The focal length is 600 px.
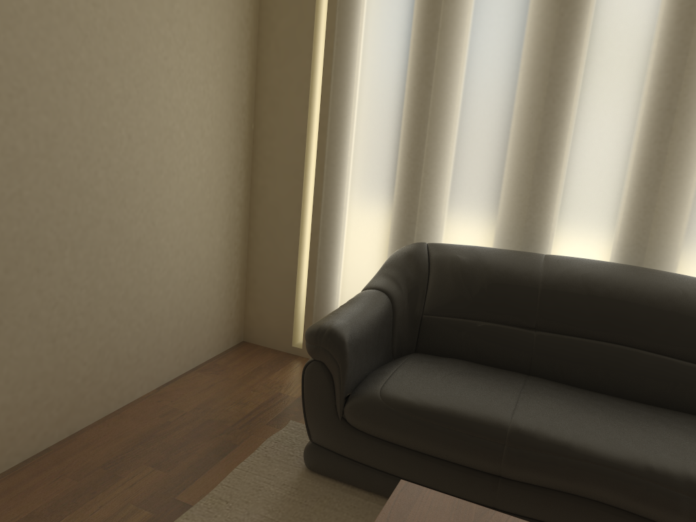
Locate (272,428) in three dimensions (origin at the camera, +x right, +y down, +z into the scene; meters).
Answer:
(-0.35, 0.78, 2.82)

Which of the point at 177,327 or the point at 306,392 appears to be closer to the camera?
the point at 306,392

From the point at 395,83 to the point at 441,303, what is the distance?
3.81 feet

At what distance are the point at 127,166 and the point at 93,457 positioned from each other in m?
1.24

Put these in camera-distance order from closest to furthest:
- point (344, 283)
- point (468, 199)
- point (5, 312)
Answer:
point (5, 312) → point (468, 199) → point (344, 283)

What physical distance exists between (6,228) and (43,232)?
0.16 metres

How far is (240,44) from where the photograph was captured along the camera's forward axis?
10.6 feet

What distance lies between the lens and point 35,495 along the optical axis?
87.3 inches

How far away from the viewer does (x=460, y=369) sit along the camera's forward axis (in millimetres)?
2526

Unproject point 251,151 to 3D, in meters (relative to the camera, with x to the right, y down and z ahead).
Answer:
(-0.56, -0.64, 3.52)

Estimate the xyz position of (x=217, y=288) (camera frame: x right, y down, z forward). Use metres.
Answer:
(-0.74, 0.16, 3.45)

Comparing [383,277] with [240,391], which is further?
[240,391]

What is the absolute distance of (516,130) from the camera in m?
2.89

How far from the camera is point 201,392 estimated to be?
3.10 meters

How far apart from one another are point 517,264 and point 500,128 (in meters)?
0.69

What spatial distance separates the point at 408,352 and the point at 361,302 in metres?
0.38

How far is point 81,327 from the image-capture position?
8.42 ft

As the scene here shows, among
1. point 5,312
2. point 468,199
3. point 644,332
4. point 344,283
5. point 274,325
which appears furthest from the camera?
point 274,325

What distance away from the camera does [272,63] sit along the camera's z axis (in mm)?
3363

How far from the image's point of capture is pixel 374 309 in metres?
2.64

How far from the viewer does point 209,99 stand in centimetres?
307

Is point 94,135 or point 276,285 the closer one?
point 94,135

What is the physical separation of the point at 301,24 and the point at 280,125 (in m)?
0.55
